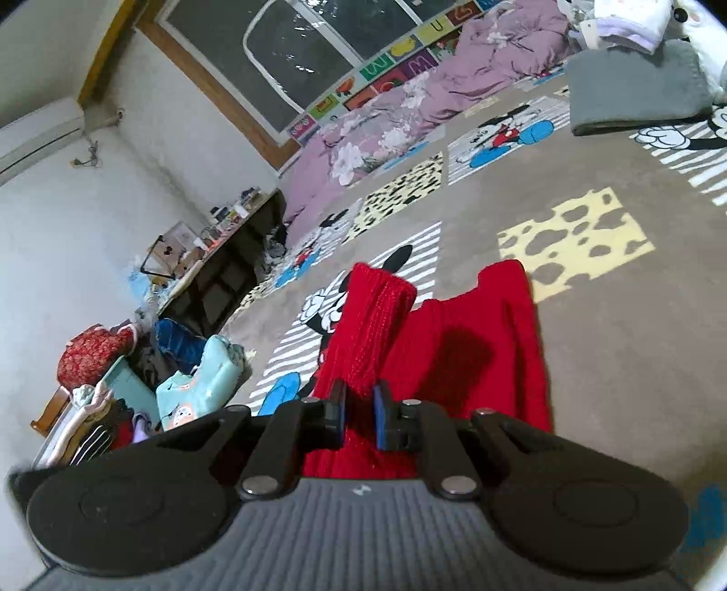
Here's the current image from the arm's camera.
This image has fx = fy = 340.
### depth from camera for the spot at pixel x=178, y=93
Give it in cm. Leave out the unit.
159

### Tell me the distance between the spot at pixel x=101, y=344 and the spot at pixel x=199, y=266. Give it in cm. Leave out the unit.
55

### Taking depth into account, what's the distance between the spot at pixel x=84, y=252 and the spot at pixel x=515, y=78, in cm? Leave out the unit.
224

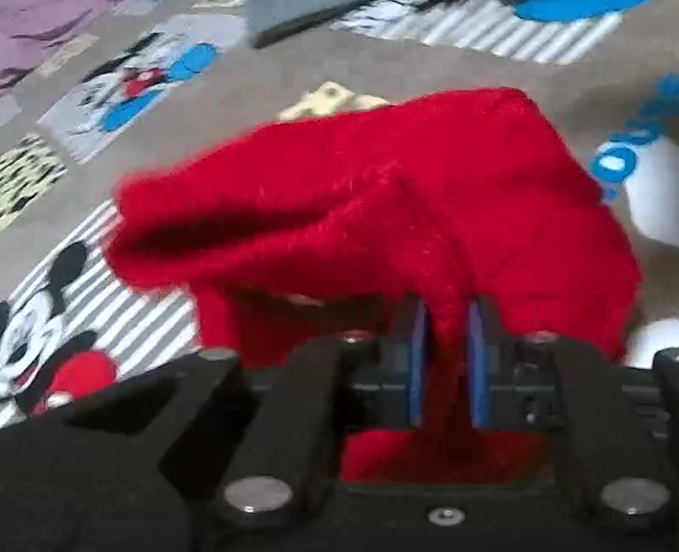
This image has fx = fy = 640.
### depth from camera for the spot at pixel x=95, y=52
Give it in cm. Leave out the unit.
109

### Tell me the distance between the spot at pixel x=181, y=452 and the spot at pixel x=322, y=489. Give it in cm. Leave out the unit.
2

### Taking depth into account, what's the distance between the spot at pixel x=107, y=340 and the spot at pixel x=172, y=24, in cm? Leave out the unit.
70

